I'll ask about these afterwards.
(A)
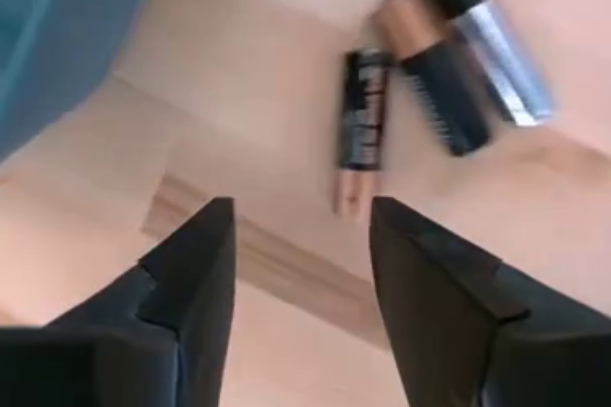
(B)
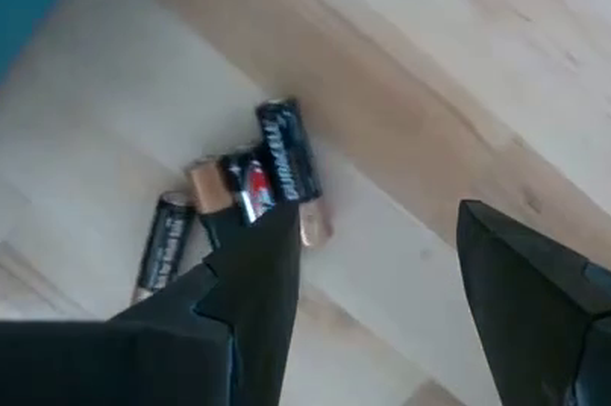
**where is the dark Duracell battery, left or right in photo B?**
left

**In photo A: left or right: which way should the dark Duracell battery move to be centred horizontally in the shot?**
left

